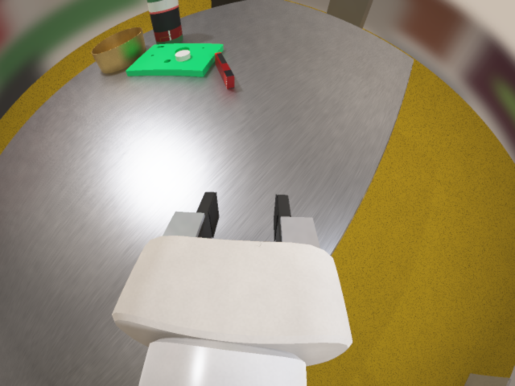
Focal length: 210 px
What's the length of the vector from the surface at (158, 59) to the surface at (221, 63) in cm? 14.0cm
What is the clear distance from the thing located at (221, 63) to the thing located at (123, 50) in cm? 18.0cm
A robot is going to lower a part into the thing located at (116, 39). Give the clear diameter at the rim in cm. 11.7cm
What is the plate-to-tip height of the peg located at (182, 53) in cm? 1.0cm
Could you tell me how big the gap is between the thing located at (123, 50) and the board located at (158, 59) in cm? 1.4cm
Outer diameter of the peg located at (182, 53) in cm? 2.6cm
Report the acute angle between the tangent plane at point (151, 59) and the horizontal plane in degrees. 0°
